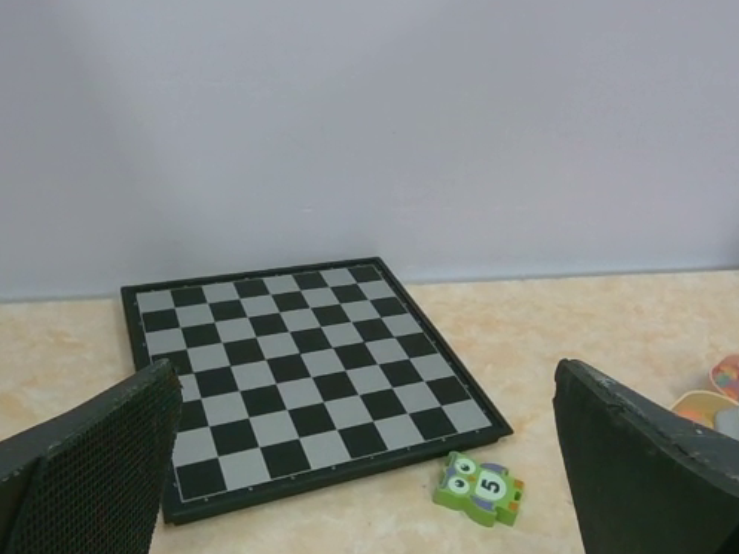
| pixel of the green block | <479, 484> |
